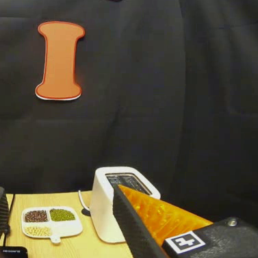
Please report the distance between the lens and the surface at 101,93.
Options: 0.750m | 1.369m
0.750m
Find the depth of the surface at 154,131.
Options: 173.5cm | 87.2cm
87.2cm
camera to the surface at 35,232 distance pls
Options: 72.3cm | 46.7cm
46.7cm
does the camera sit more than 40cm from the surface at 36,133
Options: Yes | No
Yes
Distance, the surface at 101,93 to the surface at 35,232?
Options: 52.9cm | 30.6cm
52.9cm
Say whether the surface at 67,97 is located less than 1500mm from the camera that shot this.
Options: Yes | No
Yes
